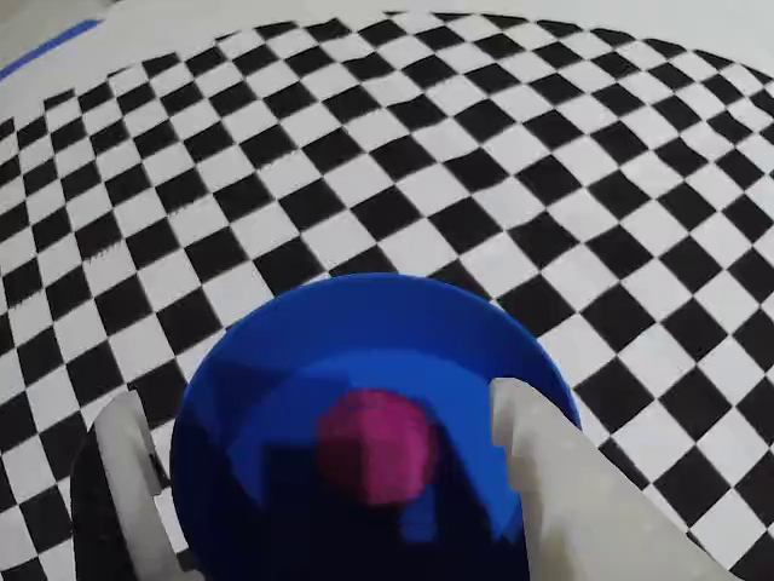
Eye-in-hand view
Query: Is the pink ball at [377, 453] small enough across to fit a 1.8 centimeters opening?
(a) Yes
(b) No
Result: b
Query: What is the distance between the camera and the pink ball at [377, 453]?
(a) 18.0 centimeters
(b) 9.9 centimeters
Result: a
